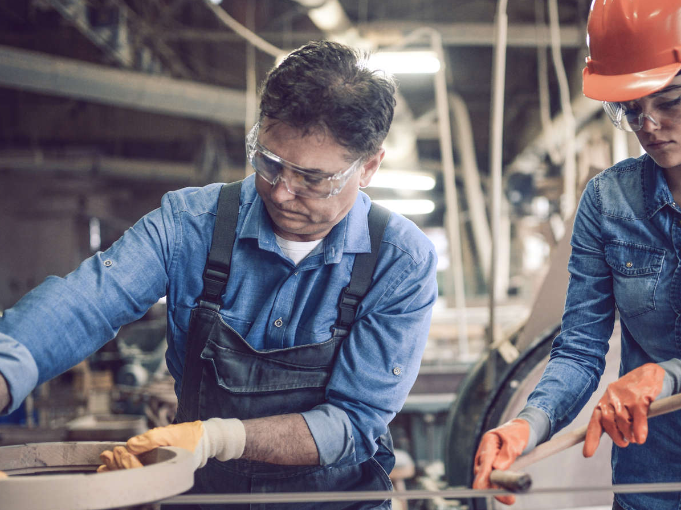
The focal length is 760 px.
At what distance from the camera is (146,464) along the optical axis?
1.40 meters

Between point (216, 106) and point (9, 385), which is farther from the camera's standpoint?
point (216, 106)

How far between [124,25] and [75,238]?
9.83 metres

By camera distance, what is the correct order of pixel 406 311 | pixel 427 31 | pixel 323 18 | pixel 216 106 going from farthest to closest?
pixel 216 106
pixel 323 18
pixel 427 31
pixel 406 311

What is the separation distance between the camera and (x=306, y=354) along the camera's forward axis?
1595 millimetres

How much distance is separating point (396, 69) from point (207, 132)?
6.92m

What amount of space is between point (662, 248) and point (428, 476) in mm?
3147

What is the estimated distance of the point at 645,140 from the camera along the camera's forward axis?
1.43 meters

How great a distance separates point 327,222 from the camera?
161cm

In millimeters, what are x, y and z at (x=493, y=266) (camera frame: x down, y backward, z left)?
(43, -2915, -597)

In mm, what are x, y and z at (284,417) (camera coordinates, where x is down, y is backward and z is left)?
(322, -1511, 109)

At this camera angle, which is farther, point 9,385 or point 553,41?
point 553,41

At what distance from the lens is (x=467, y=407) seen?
3.44 meters

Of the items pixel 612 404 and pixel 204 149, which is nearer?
pixel 612 404

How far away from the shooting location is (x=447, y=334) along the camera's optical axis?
7867 mm

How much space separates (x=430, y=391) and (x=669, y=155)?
4.41 m

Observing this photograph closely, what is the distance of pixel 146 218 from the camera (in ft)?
5.26

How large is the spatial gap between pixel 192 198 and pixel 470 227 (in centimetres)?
1483

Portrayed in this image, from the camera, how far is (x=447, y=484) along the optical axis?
3.52 metres

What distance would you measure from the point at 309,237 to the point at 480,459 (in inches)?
23.3

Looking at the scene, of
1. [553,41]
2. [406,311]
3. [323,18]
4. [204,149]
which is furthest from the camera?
[204,149]

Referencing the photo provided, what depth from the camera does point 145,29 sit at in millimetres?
8524

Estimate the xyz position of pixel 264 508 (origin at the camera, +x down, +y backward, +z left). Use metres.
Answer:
(0.51, -1.52, 0.15)
